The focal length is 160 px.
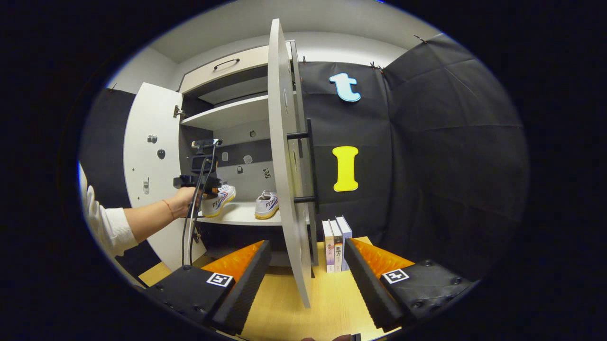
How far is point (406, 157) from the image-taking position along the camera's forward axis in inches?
31.97

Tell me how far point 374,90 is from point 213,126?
1102 mm

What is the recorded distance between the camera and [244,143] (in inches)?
28.25

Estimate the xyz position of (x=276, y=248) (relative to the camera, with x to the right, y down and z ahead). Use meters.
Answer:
(-0.117, 0.353, 0.556)

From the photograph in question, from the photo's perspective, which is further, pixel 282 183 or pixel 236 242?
pixel 236 242

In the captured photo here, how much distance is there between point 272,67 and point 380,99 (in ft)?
3.46

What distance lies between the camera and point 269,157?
718 mm

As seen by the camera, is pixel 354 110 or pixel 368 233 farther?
pixel 368 233

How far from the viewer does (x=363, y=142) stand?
36.65 inches

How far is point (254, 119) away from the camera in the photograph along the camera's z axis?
2.169 ft

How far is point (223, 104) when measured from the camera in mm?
700

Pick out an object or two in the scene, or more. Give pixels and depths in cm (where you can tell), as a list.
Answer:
- wooden table (284,303)
- cabinet (228,111): 48.3 cm

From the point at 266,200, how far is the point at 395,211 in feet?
3.00

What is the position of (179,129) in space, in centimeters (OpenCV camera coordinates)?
(-52.7, -21.6, 45.2)

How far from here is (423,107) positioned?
1.889 feet

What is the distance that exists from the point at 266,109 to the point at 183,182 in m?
0.42

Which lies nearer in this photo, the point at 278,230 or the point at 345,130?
the point at 278,230

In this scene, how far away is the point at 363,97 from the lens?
0.89m
